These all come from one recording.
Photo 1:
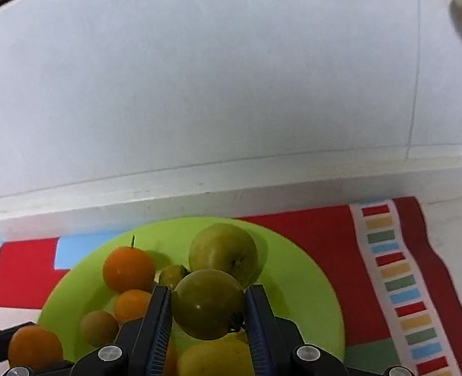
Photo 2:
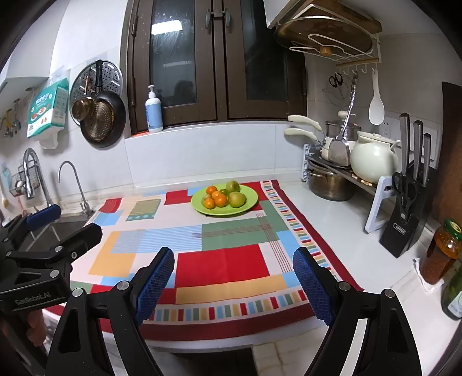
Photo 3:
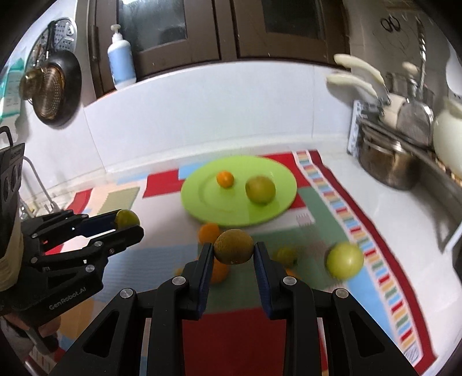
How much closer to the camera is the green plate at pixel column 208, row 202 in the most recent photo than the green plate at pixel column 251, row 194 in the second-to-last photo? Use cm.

28.8 cm

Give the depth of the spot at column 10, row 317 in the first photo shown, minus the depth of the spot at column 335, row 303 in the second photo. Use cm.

15.5 cm

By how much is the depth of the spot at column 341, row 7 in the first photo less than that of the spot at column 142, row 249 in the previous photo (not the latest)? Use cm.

19.0 cm

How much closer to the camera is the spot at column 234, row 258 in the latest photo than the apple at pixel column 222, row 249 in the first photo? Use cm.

10.0 cm

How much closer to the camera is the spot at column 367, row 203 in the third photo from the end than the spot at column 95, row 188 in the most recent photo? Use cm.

14.8 cm

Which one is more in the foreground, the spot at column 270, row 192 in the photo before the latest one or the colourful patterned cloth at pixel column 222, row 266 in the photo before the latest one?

the colourful patterned cloth at pixel column 222, row 266 in the photo before the latest one

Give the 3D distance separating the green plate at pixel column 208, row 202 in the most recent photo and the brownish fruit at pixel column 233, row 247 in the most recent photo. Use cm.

~22.0 cm

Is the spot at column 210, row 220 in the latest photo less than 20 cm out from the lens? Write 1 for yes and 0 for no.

0

